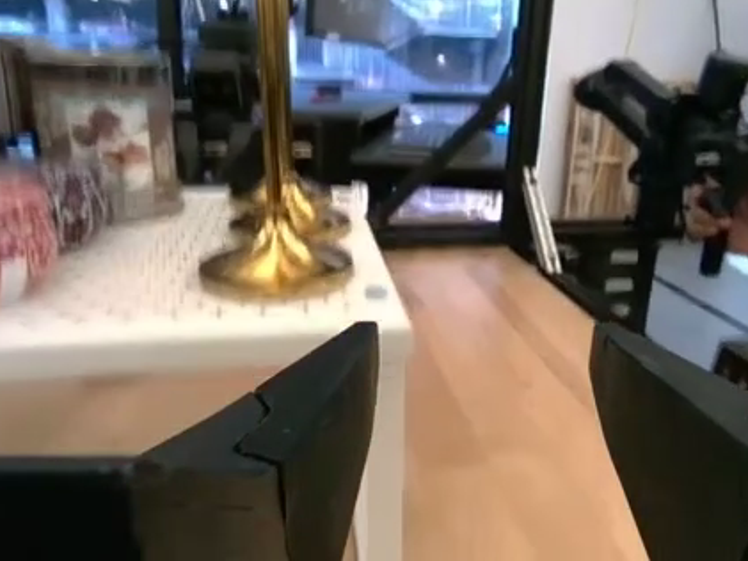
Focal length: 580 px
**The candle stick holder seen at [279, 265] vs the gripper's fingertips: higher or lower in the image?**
higher

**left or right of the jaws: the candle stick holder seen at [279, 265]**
left

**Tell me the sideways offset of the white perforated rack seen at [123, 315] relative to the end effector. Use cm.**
left: 12.5 cm

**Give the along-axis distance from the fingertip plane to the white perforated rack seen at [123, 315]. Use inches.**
3.8 in

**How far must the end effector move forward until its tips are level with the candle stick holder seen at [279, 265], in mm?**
133 mm

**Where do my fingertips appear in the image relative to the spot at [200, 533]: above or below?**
above

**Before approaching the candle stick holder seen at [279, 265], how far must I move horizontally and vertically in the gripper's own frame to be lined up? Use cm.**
left: 7.5 cm, then down: 3.7 cm

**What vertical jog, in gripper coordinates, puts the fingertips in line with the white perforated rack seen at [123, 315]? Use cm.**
down: 4.2 cm

